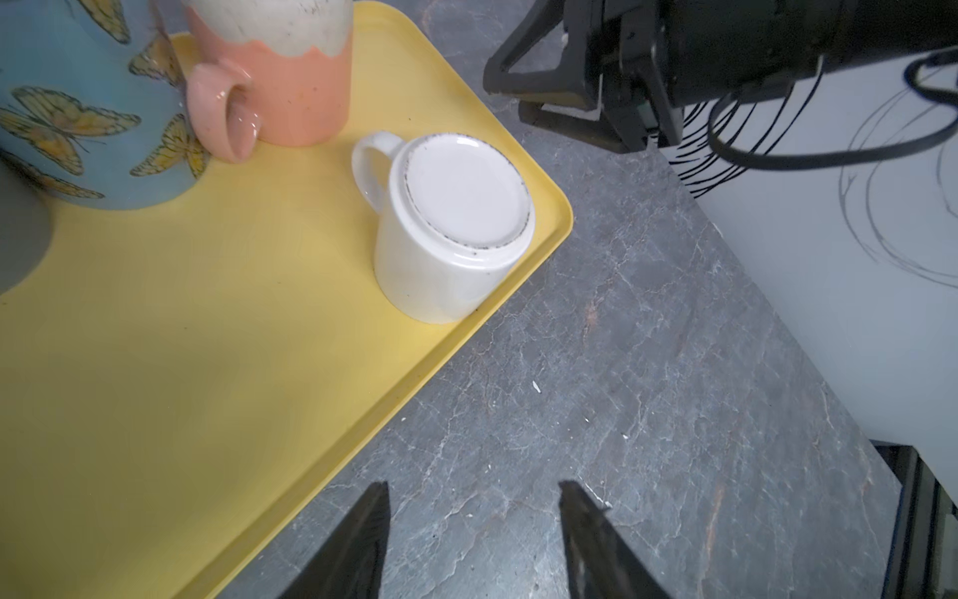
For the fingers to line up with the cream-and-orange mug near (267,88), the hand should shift 12.0 centimeters to the left.
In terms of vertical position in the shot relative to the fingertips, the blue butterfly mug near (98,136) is further up.
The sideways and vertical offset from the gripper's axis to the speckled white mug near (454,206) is 0.8 centimeters to the left and 5.5 centimeters up.
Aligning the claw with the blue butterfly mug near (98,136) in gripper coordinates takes 16.5 centimeters to the left and 8.4 centimeters up.
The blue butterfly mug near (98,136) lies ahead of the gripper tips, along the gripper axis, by 10.4 centimeters.
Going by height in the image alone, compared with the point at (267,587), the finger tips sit higher.
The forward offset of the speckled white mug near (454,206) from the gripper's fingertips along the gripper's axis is 10.4 centimeters.
